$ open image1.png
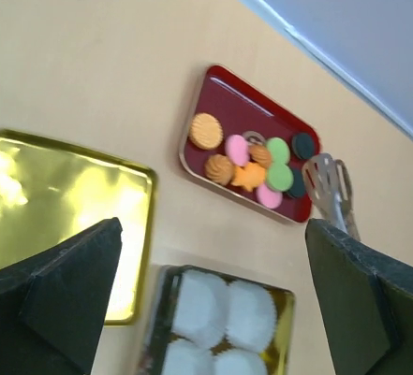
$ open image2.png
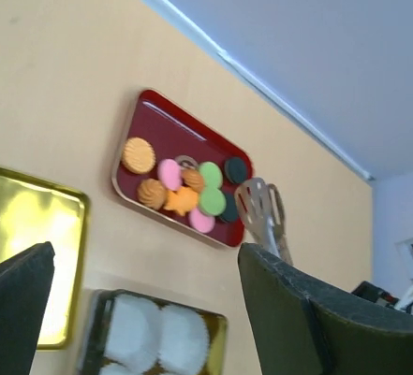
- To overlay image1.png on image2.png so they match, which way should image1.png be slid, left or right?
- Left.
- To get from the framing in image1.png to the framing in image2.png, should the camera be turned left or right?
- Right.
